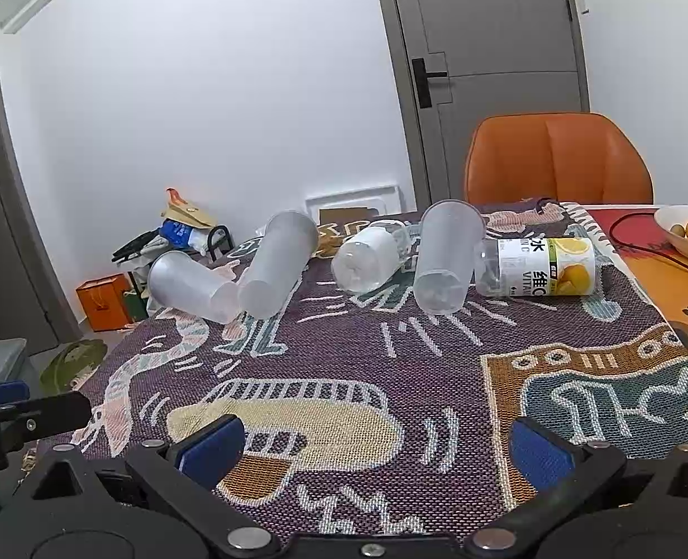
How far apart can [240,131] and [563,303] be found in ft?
6.152

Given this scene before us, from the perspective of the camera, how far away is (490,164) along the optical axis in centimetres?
88.7

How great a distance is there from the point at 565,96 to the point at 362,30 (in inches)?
37.41

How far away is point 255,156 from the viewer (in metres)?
1.980

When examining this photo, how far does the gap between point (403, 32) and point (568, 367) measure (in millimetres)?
1746

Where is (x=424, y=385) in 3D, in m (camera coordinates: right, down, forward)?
(0.065, 0.086, 0.329)

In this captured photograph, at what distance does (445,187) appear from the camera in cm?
186.9

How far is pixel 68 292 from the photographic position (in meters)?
2.470

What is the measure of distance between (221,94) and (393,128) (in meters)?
0.859

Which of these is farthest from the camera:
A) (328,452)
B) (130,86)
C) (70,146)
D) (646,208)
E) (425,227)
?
(70,146)

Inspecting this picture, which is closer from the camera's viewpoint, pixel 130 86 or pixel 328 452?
pixel 328 452

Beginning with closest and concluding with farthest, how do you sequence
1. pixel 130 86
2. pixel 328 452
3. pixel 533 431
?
pixel 533 431
pixel 328 452
pixel 130 86

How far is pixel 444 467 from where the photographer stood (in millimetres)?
250

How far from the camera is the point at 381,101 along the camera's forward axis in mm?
1768

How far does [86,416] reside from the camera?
0.560 feet

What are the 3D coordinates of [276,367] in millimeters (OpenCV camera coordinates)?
(-67, 85, 402)

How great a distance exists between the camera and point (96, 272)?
2451 mm

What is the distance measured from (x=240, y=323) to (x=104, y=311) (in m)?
2.378

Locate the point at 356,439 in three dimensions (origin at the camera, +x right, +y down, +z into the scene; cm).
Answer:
(0.8, 11.7, 29.3)

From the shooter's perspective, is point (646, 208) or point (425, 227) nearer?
point (425, 227)

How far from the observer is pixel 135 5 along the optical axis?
168.3 centimetres

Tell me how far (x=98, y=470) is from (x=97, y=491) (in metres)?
0.016
